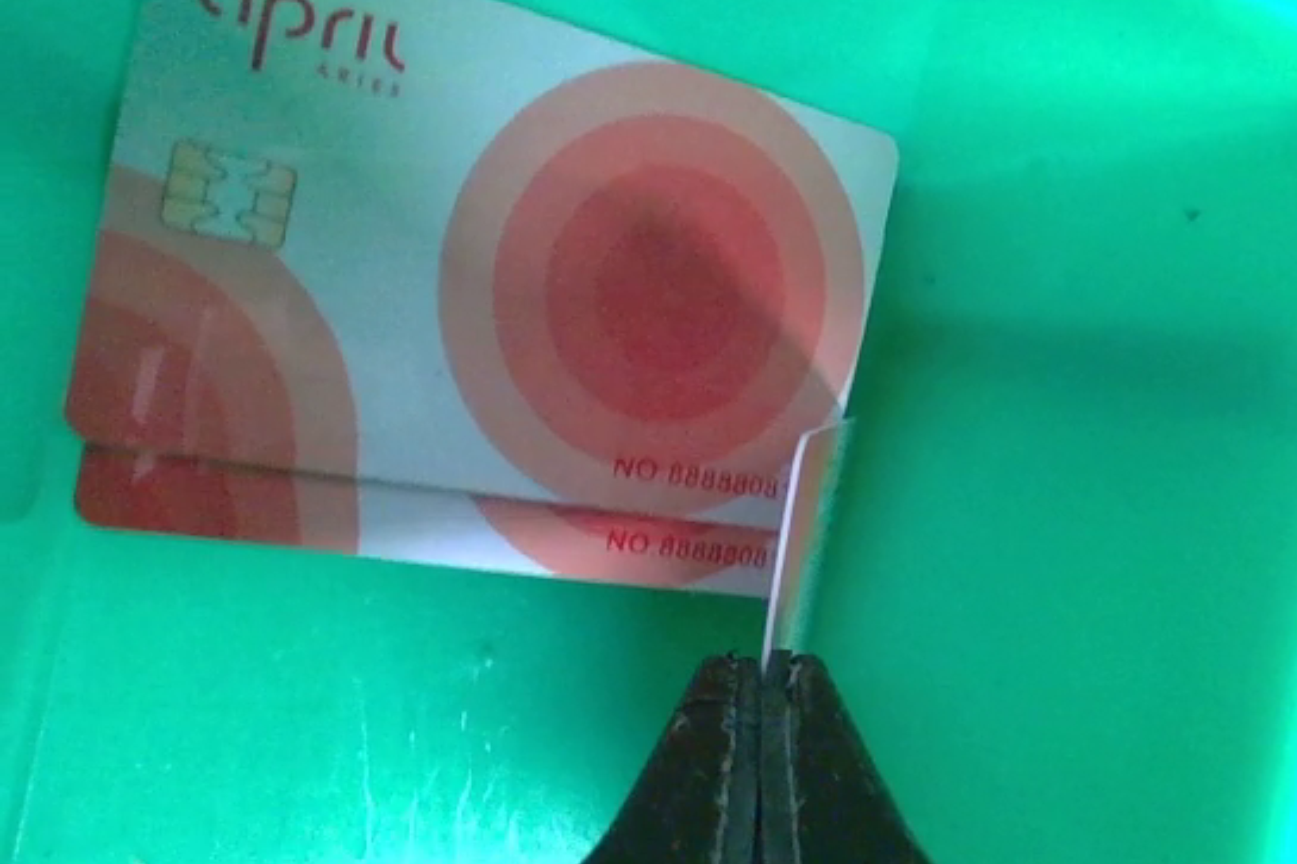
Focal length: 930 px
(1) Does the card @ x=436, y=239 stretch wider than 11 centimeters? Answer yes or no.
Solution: No.
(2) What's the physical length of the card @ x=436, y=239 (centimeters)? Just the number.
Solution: 8.4
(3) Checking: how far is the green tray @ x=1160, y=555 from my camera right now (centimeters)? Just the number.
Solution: 9.1
